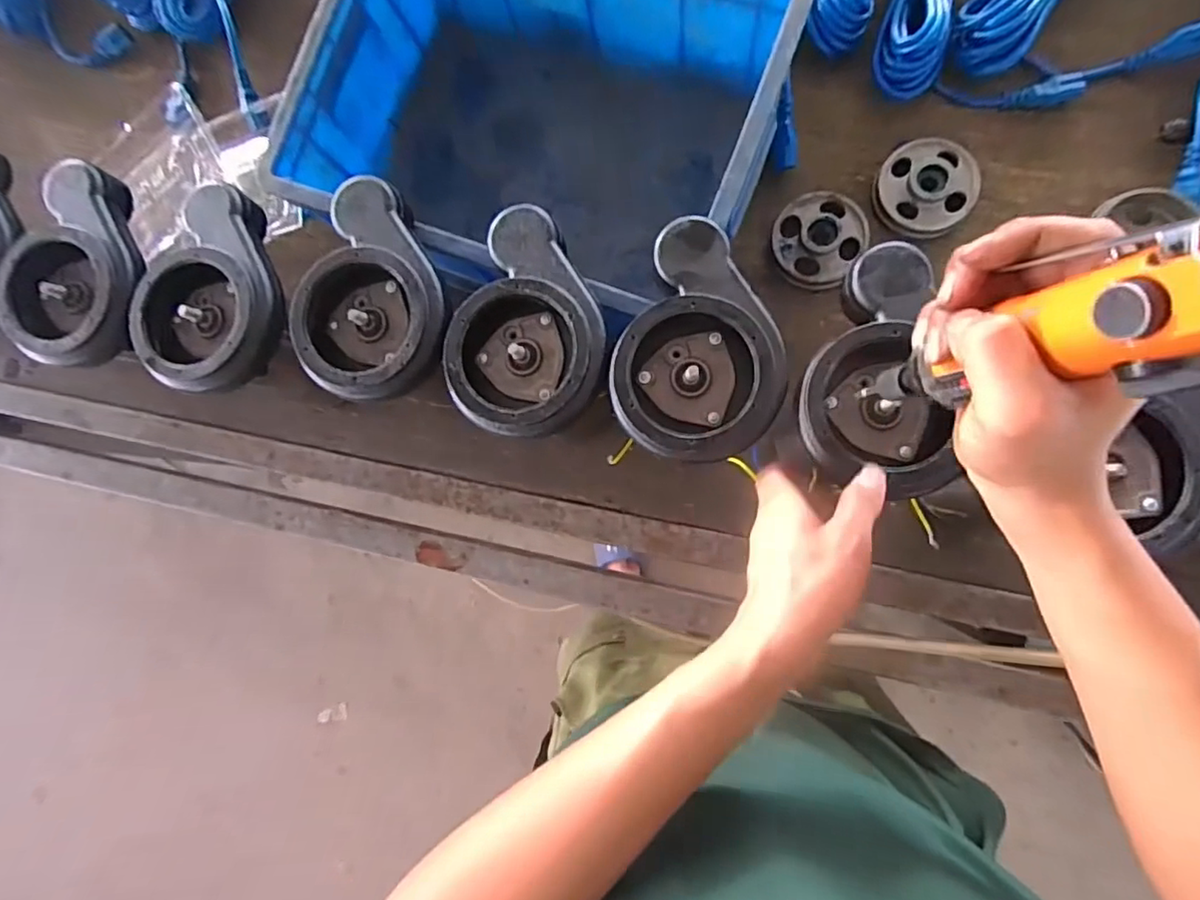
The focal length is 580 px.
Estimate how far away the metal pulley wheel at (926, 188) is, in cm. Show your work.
Edges: (872, 190), (981, 190)
True span: about 10.2 cm
Span in the image = 981 - 872 = 109 px
Depth = focal length * true span / span in the image = 580 * 10.2 / 109 = 54.3 cm
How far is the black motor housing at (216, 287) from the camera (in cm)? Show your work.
Edges: (207, 184), (207, 392)
True span: about 17.2 cm
Span in the image = 392 - 184 = 208 px
Depth = focal length * true span / span in the image = 580 * 17.2 / 208 = 48.0 cm
